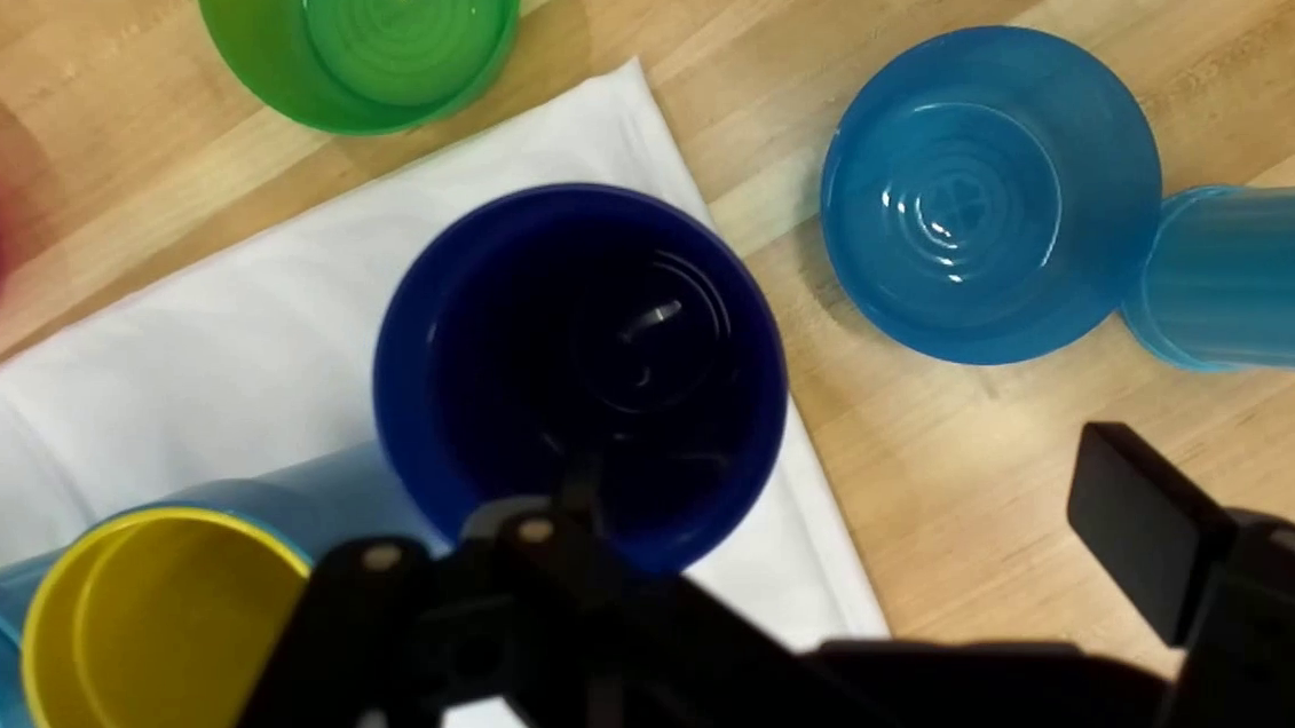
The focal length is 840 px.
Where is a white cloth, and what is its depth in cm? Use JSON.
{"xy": [243, 331], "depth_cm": 35.9}
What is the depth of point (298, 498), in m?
0.234
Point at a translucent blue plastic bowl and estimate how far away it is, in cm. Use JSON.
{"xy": [992, 192], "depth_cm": 34.3}
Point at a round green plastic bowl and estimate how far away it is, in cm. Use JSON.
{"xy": [403, 32], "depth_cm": 34.7}
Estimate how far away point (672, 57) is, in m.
0.350
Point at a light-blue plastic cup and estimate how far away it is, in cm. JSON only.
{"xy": [1268, 281], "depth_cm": 26.1}
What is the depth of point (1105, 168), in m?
0.319
